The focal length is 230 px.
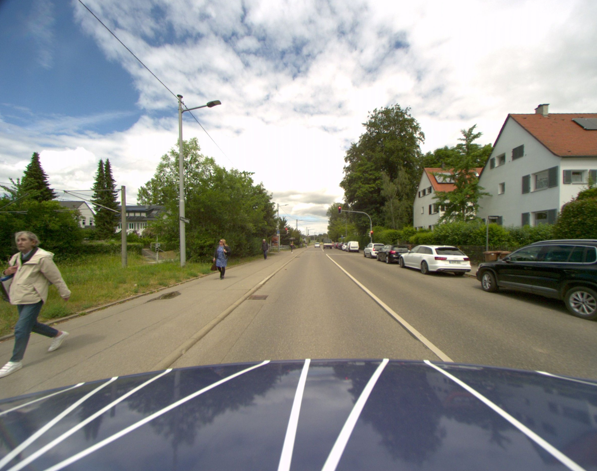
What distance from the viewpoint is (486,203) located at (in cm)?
2086

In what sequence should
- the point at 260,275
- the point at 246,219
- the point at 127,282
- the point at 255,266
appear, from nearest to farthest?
the point at 127,282, the point at 260,275, the point at 255,266, the point at 246,219

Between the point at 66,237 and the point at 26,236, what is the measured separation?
16.8ft

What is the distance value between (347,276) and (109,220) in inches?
1857

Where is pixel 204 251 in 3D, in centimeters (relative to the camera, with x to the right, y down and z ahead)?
(-546, 94, 1381)

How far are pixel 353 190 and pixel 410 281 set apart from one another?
3118cm

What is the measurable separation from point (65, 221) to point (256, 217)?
837 inches

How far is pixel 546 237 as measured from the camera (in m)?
12.6

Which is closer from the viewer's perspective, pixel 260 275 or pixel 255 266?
pixel 260 275

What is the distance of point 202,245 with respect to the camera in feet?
44.6

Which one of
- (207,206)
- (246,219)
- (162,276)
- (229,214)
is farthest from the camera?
(246,219)

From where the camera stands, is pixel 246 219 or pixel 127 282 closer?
pixel 127 282

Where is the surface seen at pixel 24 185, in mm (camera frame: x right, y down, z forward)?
(-25389, -4576, 22866)

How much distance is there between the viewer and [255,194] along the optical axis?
27.1 metres

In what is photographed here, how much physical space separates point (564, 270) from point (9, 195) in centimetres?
3666

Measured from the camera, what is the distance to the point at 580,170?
14.5m

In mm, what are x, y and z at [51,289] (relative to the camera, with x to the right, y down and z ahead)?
(-3193, 708, 3128)

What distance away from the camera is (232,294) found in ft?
24.2

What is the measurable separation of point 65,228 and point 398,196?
145ft

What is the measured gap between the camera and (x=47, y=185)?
1730 inches

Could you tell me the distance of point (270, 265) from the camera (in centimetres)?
1618

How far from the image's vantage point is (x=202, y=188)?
540 inches

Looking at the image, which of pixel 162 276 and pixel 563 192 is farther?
pixel 563 192
